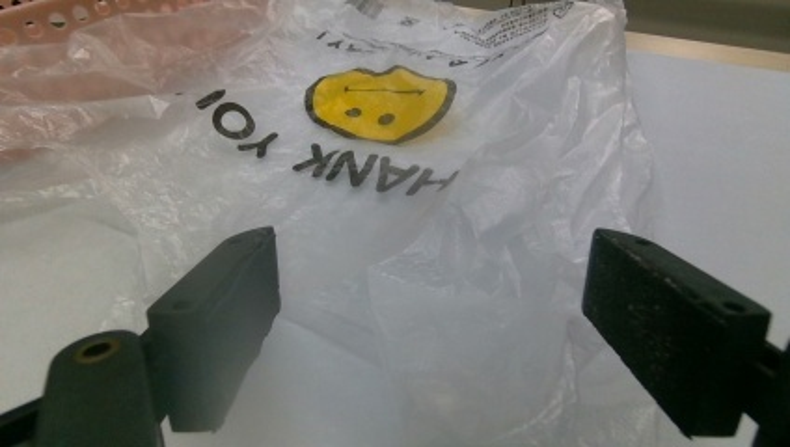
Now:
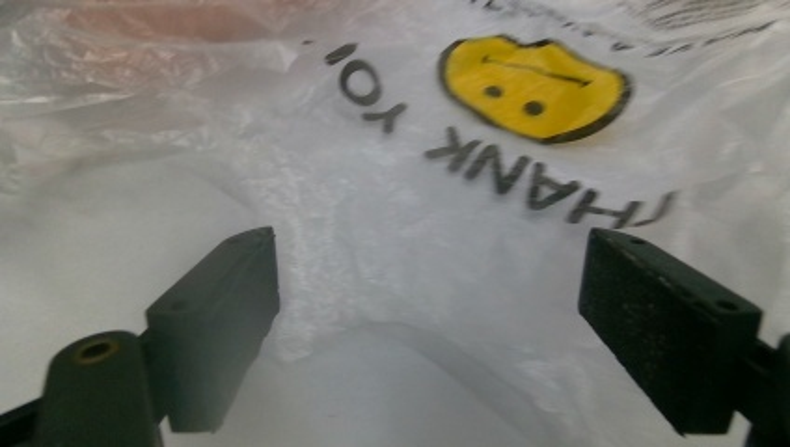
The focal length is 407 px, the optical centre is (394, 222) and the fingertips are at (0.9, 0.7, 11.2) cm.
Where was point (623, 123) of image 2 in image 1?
[451, 117]
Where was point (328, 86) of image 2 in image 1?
[202, 127]
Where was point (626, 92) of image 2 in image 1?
[451, 92]
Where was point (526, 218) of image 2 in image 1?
[378, 200]
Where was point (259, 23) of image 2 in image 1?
[137, 84]
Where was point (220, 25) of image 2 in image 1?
[98, 88]
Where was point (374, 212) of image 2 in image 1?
[248, 219]
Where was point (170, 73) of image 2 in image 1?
[44, 128]
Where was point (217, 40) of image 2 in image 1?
[92, 99]
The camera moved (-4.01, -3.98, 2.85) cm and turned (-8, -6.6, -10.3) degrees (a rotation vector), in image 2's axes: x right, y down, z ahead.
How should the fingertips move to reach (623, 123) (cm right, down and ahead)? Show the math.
In image 1: (451, 117)
Lens distortion: small
With the camera's turn undone = (451, 117) rotated by (8, 6.6, 10.3) degrees = (528, 68)
Parallax in x = 528 - 623 = -95 px
Pixels from centre = 528 - 394 = 134 px
Depth = (focal length * move right - pixels from centre * move ahead) / parallax = (407 * (-4.01) - 134 * 2.85) / (-95) = (-1632.07 - 381.9) / (-95) = -2013.97 / (-95) = 21.2 cm
Right of the camera ≈ 12.1 cm
Down from the camera ≈ -5.2 cm
Offset = (right, down, depth) - fingertips = (12.1, -5.2, 21.2) - (0.9, 0.7, 11.2) = (11.2, -5.9, 10.0) cm
Would the fingertips close on that exact spot? no
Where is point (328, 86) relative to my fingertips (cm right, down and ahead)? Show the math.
In image 1: (202, 127)
Lens distortion: small
With the camera's turn undone = (202, 127) rotated by (8, 6.6, 10.3) degrees = (274, 41)
Parallax in x = 274 - 328 = -54 px
Pixels from centre = 274 - 394 = -120 px
Depth = (focal length * move right - pixels from centre * move ahead) / parallax = (407 * (-4.01) - (-120) * 2.85) / (-54) = (-1632.07 - (-342)) / (-54) = -1290.07 / (-54) = 23.9 cm
Right of the camera = (x - centre x) * depth / focal length = (328 - 394) * 23.9 / 407 = -3.9 cm
Down from the camera = (y - centre y) * depth / focal length = (86 - 222) * 23.9 / 407 = -8.0 cm
Offset = (right, down, depth) - fingertips = (-3.9, -8.0, 23.9) - (0.9, 0.7, 11.2) = (-4.8, -8.7, 12.7) cm
Would the fingertips close on that exact spot? no
